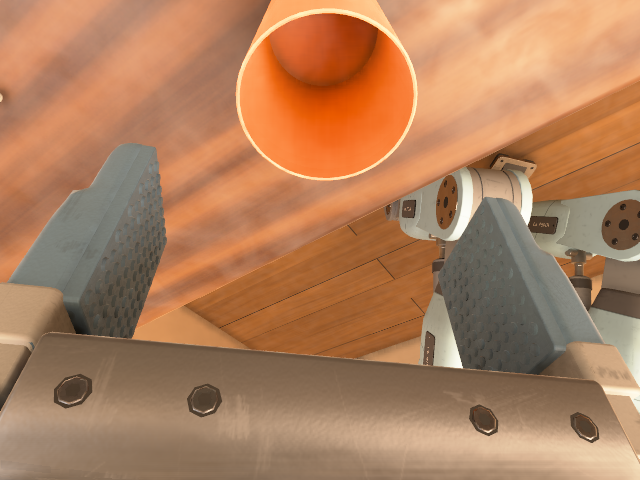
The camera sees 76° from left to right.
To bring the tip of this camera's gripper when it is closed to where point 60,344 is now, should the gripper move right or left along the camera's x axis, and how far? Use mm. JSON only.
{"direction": "left", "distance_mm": 38}

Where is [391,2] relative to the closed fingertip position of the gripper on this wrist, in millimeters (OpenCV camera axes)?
(42, -130, 106)

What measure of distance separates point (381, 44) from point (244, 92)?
0.311 ft

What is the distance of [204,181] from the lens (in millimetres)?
324

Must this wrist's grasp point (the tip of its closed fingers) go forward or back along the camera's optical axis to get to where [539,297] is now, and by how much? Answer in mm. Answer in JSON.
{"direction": "back", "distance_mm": 34}

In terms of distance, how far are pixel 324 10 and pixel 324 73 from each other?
110 mm

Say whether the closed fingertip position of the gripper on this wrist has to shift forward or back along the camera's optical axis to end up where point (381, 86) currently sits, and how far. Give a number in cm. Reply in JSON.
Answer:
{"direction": "forward", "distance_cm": 9.0}

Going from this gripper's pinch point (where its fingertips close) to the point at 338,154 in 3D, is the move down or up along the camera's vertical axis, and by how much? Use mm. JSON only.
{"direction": "up", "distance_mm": 38}

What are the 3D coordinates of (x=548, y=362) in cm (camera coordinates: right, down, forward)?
(5.1, 2.7, 9.2)

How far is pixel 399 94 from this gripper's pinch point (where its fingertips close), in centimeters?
9.7

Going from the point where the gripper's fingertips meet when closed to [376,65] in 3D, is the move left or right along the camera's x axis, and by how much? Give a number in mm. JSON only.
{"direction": "right", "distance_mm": 33}

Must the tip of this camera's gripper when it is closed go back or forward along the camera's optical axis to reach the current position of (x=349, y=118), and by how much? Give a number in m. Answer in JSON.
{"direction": "forward", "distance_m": 0.099}

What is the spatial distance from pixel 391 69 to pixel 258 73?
0.222 feet

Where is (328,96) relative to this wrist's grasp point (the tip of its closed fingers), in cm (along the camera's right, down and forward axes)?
(0.6, -8.1, 12.1)

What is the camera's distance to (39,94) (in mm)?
273

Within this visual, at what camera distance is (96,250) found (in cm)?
8.3

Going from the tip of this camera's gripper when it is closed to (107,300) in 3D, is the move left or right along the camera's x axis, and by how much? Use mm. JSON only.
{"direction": "left", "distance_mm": 45}

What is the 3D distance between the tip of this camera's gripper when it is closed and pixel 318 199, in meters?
0.21

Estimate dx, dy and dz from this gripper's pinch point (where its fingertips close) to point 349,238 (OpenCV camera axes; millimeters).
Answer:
(101, 1, 1277)

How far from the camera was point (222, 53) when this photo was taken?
25.6 centimetres
